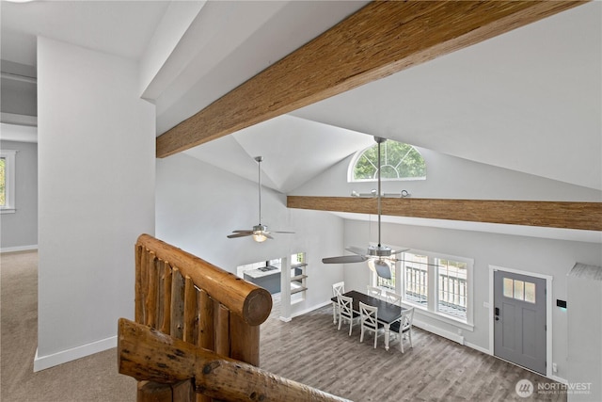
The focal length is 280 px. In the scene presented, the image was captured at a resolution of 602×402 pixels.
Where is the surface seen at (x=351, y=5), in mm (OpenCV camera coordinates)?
(206, -800, 1149)

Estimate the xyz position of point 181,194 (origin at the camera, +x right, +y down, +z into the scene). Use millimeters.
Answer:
(-2302, -126, 5395)

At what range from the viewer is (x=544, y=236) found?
198 inches

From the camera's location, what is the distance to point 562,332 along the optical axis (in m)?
4.93

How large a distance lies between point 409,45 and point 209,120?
2.03m

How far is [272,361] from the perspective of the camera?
560 centimetres

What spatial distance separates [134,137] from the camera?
2.40 meters

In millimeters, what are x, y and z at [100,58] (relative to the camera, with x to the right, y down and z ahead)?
(-1591, -1125, 2227)

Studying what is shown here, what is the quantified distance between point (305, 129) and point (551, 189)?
3.23 m

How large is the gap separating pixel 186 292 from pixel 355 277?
7.78m

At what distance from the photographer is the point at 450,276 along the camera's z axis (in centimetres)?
641

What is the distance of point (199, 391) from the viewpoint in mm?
643

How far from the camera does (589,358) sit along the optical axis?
3.65 metres

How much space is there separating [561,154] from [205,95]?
9.55 ft

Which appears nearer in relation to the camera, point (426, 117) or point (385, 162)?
point (426, 117)

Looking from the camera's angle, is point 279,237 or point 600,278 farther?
point 279,237

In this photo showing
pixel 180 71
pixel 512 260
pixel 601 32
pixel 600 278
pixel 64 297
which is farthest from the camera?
pixel 512 260

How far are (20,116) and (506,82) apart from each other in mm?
4375

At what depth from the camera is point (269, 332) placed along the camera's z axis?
6.64m

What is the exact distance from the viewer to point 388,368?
5402 millimetres

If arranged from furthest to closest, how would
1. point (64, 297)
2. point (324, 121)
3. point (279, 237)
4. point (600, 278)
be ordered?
point (279, 237), point (600, 278), point (324, 121), point (64, 297)

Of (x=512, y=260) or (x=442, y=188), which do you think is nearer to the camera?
(x=442, y=188)

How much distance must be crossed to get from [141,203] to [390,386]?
5014 mm
